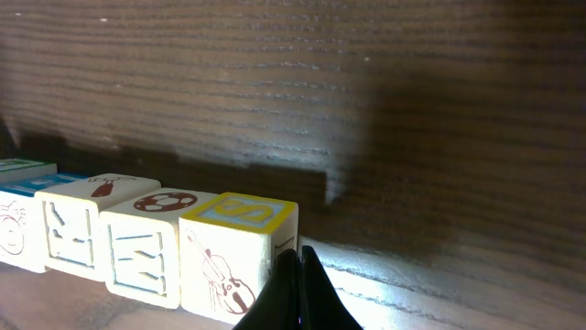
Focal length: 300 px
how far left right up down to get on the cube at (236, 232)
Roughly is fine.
14 millimeters to the left, 21 millimeters up
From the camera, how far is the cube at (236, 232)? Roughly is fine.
80 millimeters
